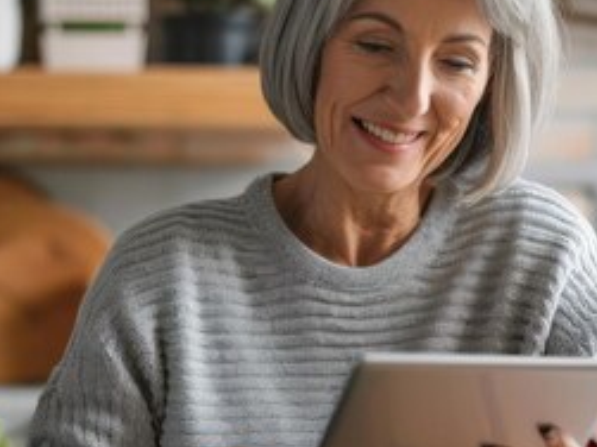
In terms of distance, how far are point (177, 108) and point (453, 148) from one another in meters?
1.51

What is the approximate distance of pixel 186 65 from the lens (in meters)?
3.73

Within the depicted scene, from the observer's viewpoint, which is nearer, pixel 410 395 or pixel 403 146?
pixel 410 395

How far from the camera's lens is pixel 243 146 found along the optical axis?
3.98 metres

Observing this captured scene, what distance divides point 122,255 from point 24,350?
164 cm

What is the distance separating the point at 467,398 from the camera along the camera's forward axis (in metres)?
1.50

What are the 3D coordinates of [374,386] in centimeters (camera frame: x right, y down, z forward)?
(5, 12, 146)

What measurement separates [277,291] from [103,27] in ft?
5.24

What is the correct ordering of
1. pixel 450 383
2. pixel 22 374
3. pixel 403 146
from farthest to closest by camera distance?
pixel 22 374 > pixel 403 146 > pixel 450 383

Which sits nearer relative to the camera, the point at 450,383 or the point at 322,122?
the point at 450,383

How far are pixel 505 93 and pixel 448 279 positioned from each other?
20cm

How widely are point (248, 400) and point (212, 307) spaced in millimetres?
108

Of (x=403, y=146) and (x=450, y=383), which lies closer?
(x=450, y=383)

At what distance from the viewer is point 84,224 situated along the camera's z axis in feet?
12.6

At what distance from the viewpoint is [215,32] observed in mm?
3705

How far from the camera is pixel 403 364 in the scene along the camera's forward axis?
143 centimetres

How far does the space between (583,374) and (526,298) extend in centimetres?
69

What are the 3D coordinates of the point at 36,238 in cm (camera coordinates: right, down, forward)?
(-48, 3, 380)

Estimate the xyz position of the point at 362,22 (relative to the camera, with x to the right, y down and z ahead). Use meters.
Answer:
(0.06, -0.20, 2.06)

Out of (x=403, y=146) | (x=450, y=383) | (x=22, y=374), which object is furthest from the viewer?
(x=22, y=374)

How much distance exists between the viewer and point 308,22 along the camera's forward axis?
2098mm

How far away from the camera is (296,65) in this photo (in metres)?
2.13

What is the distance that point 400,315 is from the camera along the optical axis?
7.10ft
